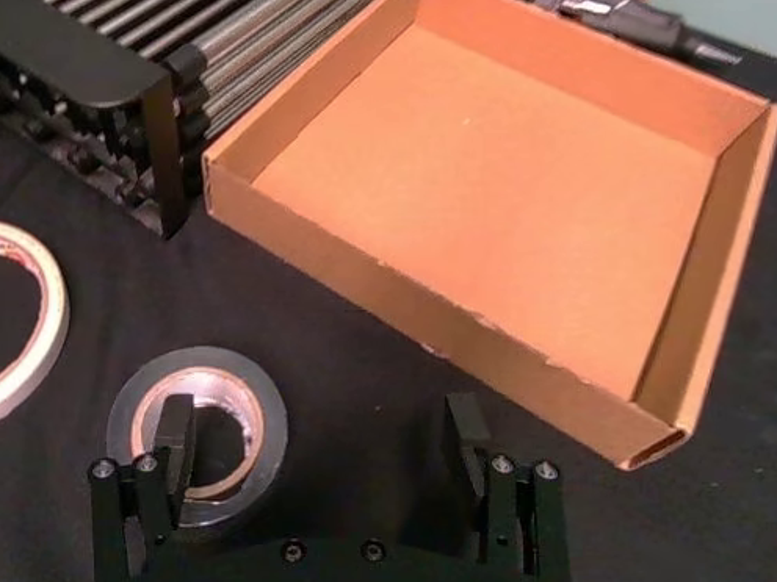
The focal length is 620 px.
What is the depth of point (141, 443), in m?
0.201
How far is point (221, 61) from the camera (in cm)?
25.2
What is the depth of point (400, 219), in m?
0.290
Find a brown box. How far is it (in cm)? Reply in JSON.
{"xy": [522, 186], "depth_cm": 30.7}
